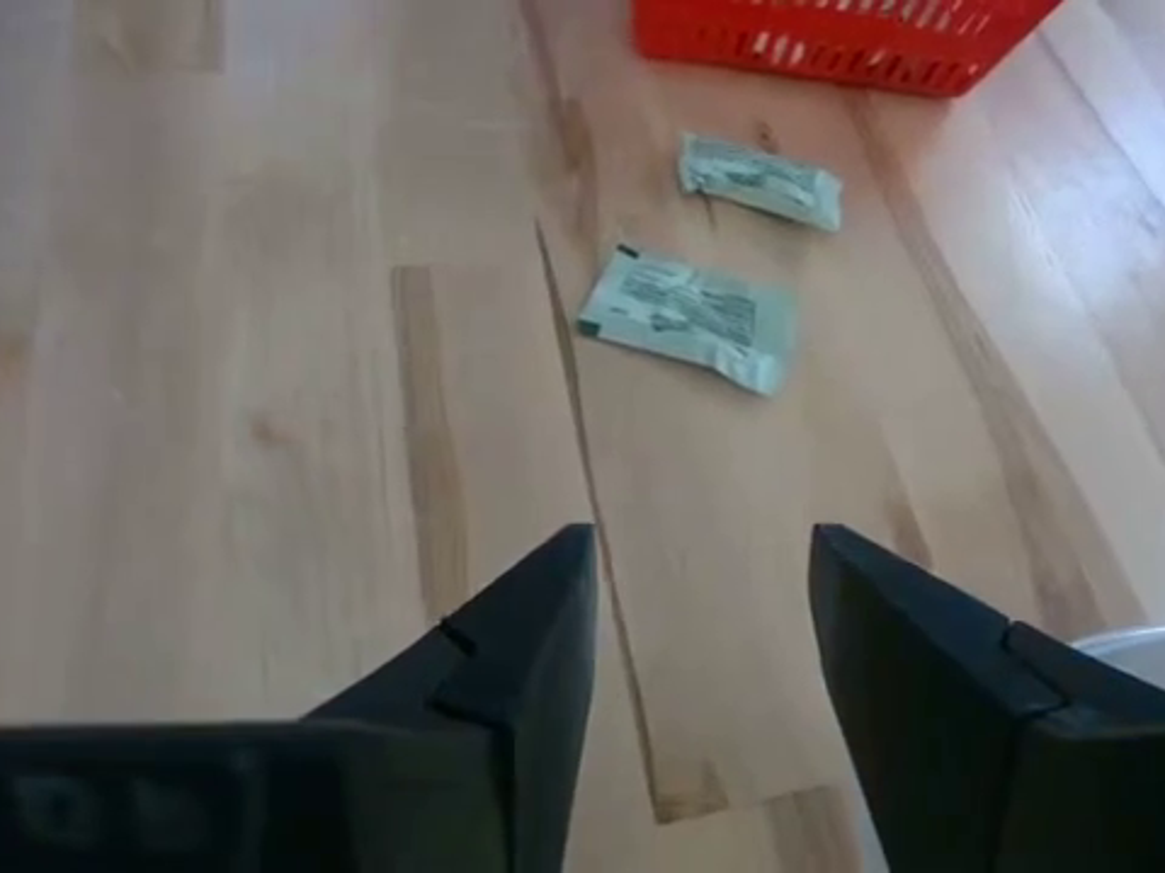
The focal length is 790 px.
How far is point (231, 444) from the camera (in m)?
0.193
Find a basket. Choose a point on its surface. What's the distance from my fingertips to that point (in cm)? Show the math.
Where the fingertips would meet: pixel (722, 567), depth ≈ 10.9 cm
Basket: pixel (848, 37), depth ≈ 26.3 cm
Ahead = object depth − fingertip depth = 26.3 − 10.9 = 15.4 cm
Right of the fingertips ≈ 5.7 cm
Down from the fingertips ≈ -15.1 cm
Distance = √(ahead² + right² + down²) = √(15.4² + 5.7² + (-15.1)²) = 22.3 cm
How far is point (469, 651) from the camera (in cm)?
7.0
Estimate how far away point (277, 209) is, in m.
0.225
